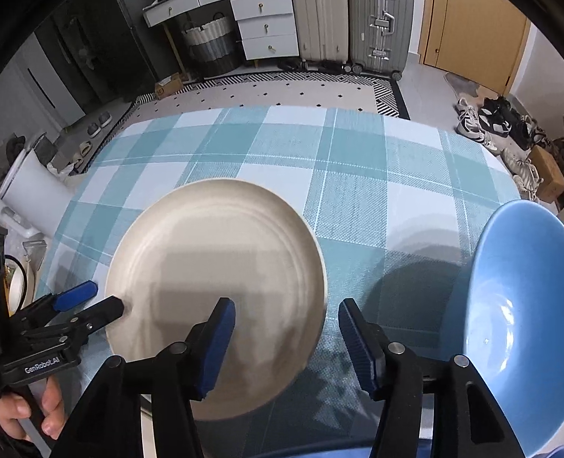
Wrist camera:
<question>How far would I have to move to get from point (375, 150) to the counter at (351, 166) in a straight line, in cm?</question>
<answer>4.3 cm</answer>
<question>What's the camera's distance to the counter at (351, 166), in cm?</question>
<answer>23.9 cm</answer>
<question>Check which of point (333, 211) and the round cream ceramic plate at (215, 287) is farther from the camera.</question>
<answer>point (333, 211)</answer>
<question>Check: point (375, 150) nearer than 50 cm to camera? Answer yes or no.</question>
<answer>yes</answer>
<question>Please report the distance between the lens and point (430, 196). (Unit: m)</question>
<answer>0.209 m</answer>
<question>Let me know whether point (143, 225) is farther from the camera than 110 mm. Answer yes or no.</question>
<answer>yes</answer>
